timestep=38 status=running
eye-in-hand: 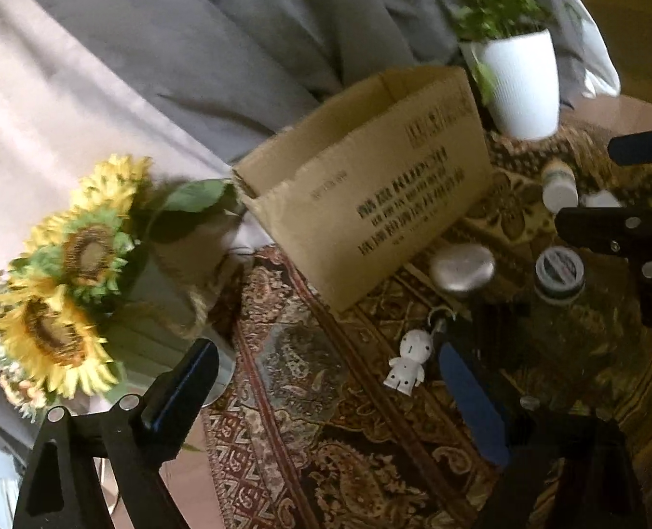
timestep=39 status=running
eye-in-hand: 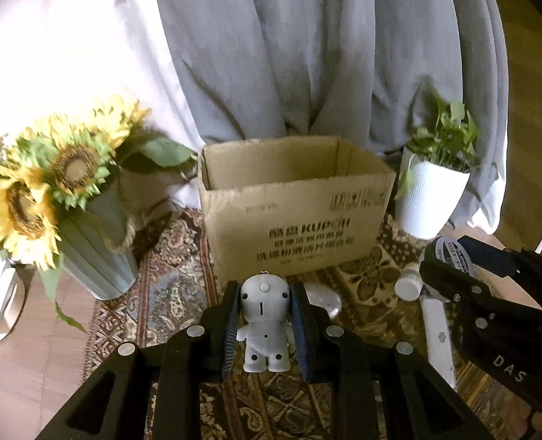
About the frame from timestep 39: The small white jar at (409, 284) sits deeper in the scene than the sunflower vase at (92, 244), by 2.0 inches.
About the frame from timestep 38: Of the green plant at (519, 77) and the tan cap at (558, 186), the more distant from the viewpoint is the green plant.
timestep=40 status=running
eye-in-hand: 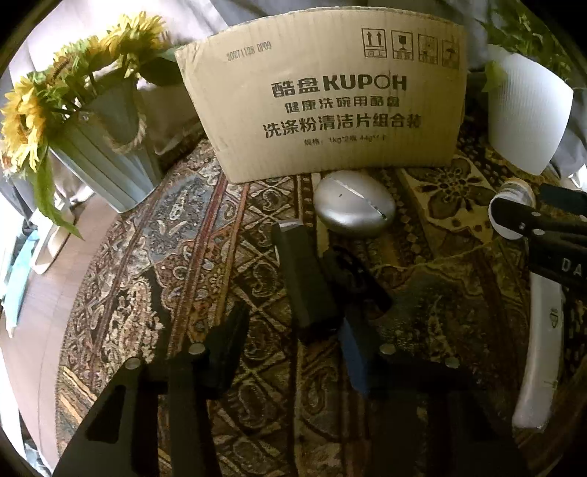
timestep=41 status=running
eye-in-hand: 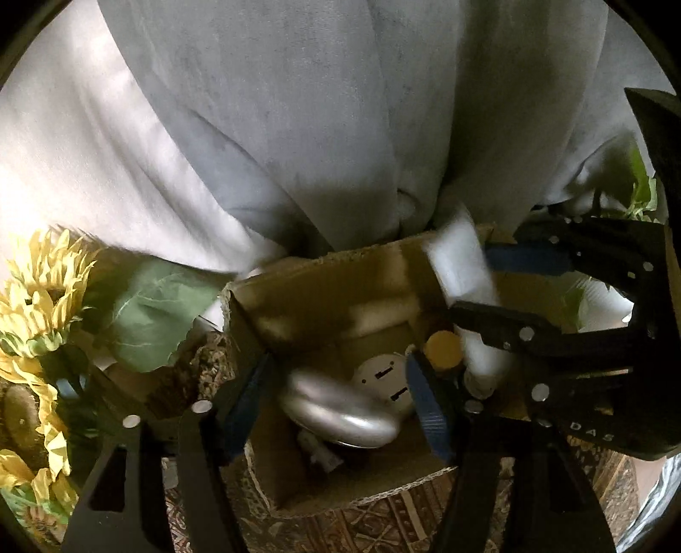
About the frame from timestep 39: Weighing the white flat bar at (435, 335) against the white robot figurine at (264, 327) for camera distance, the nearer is the white robot figurine.
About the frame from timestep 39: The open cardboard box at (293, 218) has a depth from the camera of 9.7 inches.
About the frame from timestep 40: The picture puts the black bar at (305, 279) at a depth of 4.3 inches.
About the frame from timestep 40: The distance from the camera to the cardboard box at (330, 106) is 5.7 inches.
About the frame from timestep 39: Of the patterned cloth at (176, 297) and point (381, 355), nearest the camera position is point (381, 355).
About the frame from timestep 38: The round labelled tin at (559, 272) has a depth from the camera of 7.0 inches.
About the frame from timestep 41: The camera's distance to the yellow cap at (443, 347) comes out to 9.2 inches.
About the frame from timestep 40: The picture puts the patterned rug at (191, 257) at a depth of 6.7 inches.
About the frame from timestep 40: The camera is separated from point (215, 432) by 3.5 inches.
